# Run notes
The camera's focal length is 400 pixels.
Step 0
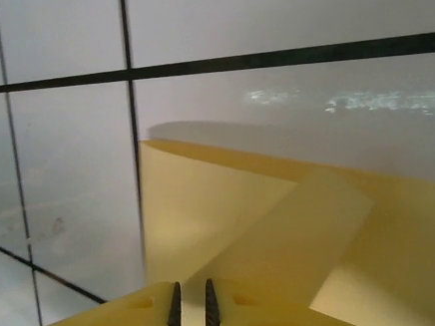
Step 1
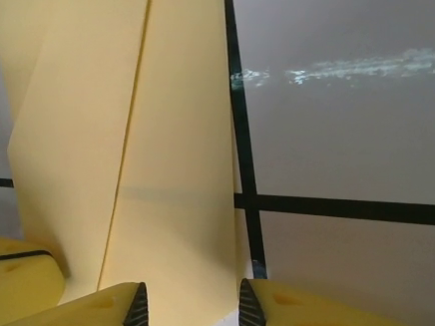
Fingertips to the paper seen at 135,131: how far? 4.9 centimeters
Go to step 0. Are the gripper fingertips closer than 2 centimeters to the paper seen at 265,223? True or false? false
